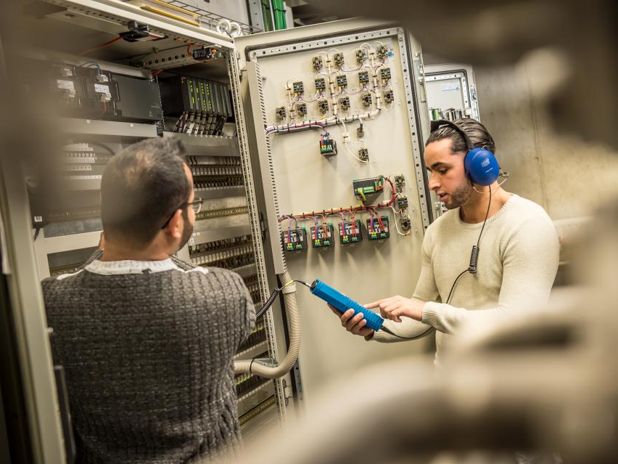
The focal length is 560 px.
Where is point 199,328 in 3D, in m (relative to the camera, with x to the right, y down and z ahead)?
(-0.26, 0.23, 1.32)

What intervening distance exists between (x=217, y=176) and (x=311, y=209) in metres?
0.57

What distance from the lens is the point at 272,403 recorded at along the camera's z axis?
2884 mm

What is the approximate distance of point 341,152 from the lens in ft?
9.29

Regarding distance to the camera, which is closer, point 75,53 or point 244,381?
point 75,53

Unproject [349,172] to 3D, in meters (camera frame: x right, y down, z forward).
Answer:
(0.21, -0.30, 2.83)

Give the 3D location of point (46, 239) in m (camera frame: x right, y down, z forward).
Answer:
(-0.95, 0.03, 2.03)

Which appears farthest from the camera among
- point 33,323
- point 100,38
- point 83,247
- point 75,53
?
point 83,247

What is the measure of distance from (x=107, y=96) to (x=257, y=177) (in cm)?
85

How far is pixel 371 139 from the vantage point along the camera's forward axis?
280 cm

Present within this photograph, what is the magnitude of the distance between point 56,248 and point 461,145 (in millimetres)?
1489

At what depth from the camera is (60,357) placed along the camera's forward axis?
133 cm

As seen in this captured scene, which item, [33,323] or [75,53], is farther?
[33,323]

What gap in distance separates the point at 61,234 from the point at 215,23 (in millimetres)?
1673

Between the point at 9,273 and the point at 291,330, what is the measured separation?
1.67 meters

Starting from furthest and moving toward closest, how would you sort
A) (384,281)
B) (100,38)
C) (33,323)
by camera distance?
(384,281), (100,38), (33,323)

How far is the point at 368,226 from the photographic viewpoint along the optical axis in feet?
9.15

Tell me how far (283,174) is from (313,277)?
1.82 feet

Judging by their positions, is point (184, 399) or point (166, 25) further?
point (166, 25)

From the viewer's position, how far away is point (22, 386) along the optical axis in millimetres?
1194

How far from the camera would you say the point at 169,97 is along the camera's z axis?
2818mm

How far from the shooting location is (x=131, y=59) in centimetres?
269

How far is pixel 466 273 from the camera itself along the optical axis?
5.78 ft
